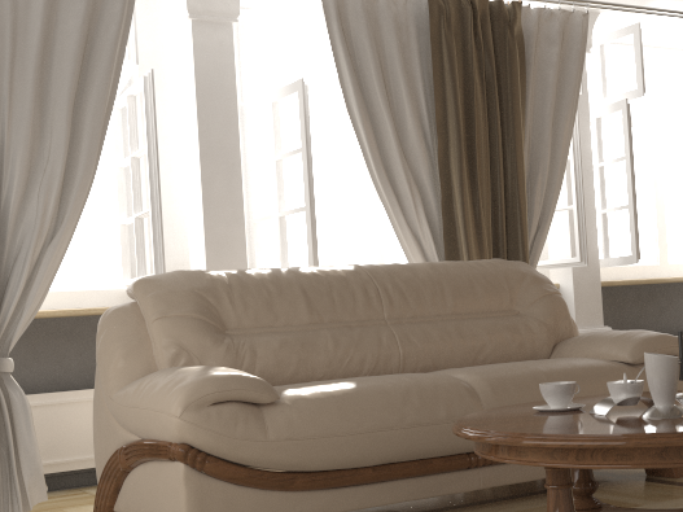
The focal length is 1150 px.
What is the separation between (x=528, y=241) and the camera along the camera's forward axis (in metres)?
5.53

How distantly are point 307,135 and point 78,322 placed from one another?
1346mm

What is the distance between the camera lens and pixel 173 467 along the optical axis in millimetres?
3430

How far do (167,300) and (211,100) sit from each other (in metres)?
1.56

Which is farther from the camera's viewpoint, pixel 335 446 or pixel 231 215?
pixel 231 215

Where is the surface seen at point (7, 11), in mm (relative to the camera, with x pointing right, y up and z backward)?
(-1278, 939, -4586)

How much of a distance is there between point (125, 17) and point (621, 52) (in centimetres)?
355

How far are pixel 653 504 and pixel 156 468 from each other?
1.62 m

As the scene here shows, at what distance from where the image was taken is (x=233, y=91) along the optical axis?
539cm

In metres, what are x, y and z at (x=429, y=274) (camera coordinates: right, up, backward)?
(0.35, -0.07, -4.59)

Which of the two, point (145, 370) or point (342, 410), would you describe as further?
point (145, 370)

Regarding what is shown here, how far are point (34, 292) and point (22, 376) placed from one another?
81cm

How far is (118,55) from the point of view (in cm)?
479

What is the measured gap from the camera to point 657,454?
8.25 feet

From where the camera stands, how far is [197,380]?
11.2ft

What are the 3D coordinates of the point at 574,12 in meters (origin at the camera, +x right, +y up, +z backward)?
(1.21, 1.27, -5.93)

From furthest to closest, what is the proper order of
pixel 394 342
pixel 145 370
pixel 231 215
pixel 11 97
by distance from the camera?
pixel 231 215, pixel 11 97, pixel 394 342, pixel 145 370

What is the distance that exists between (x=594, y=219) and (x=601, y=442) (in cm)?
398

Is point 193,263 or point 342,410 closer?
point 342,410

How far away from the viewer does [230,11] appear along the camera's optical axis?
5.39m

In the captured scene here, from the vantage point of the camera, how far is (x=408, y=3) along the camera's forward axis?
5464mm

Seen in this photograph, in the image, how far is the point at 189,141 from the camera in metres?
5.39

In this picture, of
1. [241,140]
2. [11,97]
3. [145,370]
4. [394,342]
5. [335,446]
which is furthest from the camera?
[241,140]
